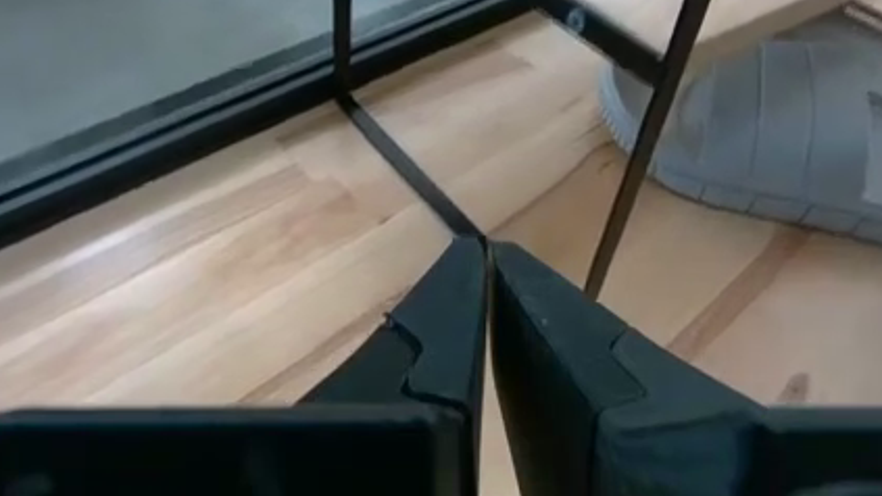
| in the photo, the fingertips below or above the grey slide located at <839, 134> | below |
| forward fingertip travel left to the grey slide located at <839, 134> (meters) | 0.221 |
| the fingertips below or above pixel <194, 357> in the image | above |
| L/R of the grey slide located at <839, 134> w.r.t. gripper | right |
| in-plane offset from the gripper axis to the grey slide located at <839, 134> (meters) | 0.195 right and 0.051 down |
